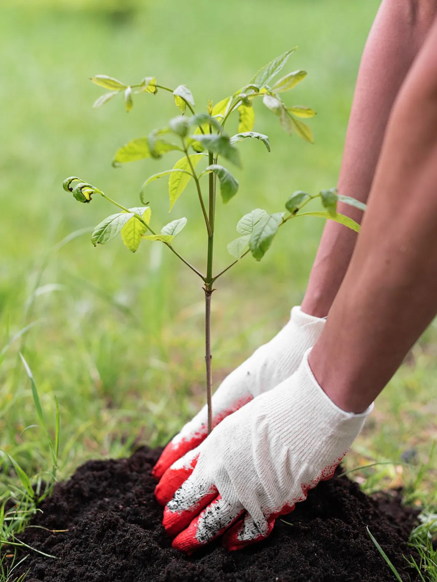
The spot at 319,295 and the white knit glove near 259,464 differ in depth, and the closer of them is the white knit glove near 259,464.
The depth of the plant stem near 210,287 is 86 centimetres.
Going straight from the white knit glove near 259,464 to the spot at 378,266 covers 25 centimetres.
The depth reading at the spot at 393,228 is 72 centimetres.
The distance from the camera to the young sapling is 81 centimetres.
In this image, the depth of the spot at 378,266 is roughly 73 centimetres.
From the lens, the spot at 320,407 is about 82 centimetres away.
